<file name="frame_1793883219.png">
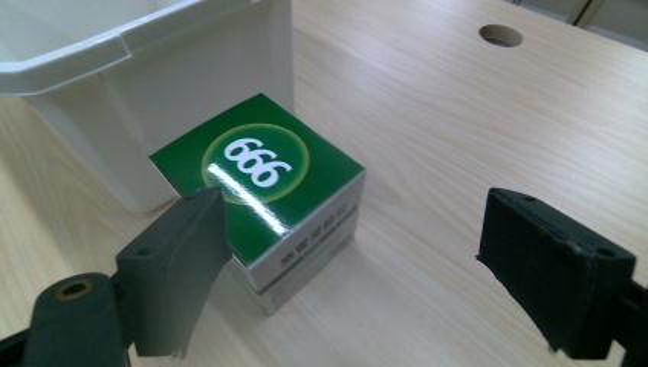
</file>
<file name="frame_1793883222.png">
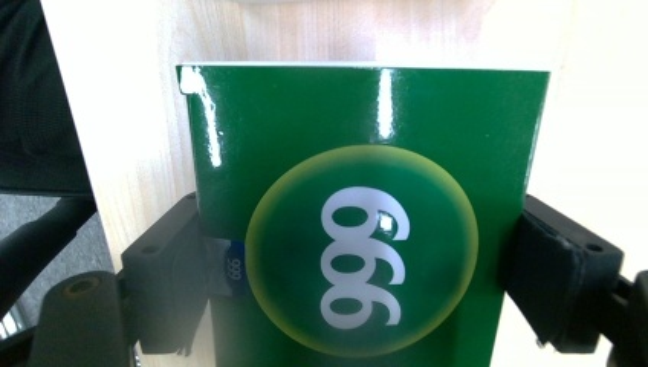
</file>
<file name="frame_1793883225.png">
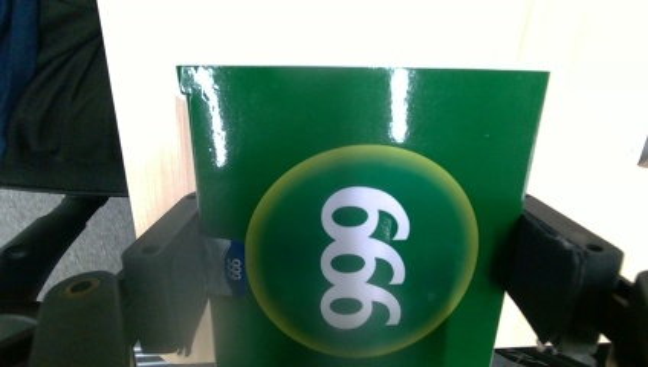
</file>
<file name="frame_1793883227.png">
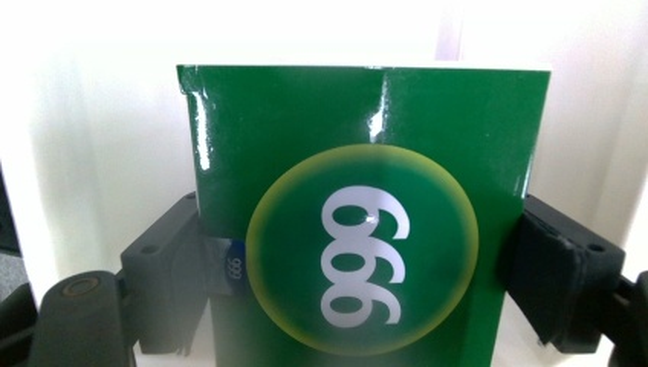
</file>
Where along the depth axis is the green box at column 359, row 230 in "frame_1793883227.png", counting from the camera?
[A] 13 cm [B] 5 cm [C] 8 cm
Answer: C
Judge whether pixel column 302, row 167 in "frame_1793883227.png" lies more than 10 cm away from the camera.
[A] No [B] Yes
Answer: A
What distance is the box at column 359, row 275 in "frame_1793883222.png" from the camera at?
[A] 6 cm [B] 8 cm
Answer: B
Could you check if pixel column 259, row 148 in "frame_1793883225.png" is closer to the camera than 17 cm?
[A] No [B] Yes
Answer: B
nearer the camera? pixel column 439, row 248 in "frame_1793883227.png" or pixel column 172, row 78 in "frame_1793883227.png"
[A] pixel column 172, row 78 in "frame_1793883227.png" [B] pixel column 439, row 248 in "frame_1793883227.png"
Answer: B
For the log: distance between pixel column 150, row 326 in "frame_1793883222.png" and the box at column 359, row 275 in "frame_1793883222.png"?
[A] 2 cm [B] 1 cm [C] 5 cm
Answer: C
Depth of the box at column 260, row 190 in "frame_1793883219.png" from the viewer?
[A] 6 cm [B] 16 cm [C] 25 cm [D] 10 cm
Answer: B
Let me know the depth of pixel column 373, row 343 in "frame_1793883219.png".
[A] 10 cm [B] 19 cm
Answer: B
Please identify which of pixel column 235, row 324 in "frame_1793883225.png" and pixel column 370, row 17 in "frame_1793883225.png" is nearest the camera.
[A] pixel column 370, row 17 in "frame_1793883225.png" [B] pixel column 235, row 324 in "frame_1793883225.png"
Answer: B
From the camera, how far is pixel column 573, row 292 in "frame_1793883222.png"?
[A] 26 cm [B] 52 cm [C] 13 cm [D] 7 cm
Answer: D
